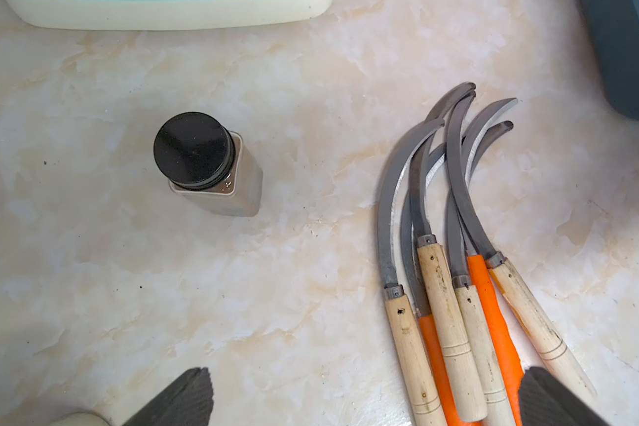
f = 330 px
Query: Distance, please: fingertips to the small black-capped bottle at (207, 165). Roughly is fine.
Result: ~148 mm
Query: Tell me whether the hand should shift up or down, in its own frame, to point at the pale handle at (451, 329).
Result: down
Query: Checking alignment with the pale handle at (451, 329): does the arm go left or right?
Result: right
